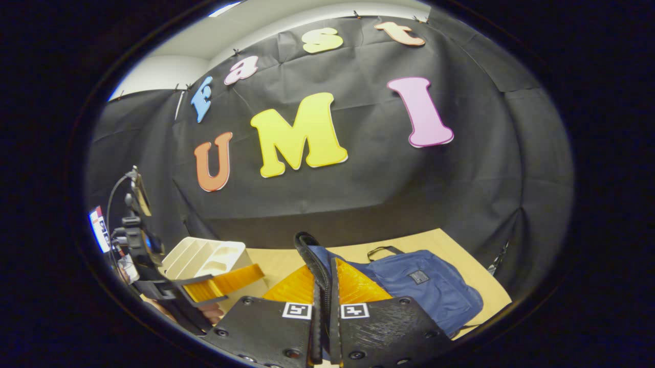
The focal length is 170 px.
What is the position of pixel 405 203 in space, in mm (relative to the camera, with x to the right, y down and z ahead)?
(296, 17, 576)

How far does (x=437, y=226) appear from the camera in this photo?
0.584m

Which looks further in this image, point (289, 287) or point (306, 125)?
point (306, 125)

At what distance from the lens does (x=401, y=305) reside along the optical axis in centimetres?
6.1

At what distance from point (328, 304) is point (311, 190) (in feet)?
1.835

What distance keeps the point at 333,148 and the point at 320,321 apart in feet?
1.904

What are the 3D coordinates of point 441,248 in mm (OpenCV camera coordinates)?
(427, 205, 486)

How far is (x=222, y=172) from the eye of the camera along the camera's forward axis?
67.8 centimetres

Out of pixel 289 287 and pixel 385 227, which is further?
pixel 385 227

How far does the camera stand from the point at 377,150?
0.540m

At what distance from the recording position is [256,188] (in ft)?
2.191

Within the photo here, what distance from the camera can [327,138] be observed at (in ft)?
1.862

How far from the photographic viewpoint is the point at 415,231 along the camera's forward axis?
61.4 cm

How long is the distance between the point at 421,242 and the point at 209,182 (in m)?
1.014

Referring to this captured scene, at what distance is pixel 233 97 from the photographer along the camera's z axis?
579 mm

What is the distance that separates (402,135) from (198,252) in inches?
31.66

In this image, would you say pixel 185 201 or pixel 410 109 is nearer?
pixel 410 109

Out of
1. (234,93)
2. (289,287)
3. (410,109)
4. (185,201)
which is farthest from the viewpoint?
(185,201)

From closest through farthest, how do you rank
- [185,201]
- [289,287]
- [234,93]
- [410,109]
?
[289,287] → [410,109] → [234,93] → [185,201]

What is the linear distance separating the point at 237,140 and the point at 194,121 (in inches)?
15.94

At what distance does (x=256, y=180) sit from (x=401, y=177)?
57.0 centimetres

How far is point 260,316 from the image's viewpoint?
54 mm

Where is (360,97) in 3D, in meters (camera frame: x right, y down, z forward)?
(0.130, -0.423, 0.504)
